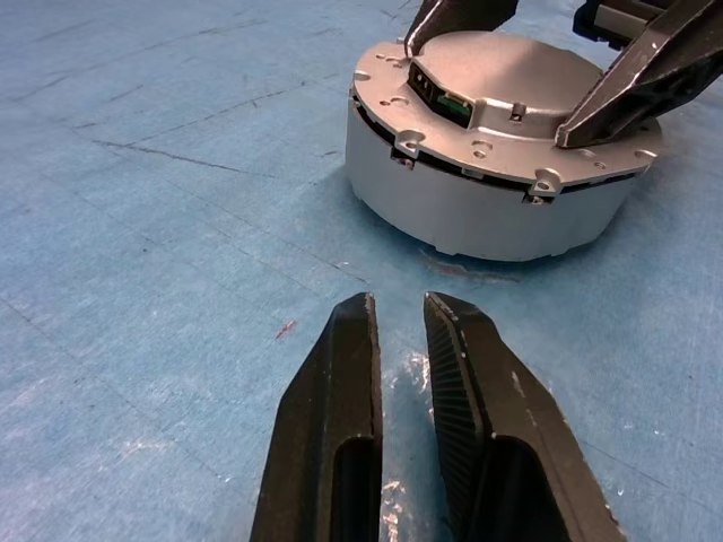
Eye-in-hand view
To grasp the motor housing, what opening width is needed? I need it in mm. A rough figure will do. 88 millimetres
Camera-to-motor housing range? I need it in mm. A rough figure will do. 120 millimetres
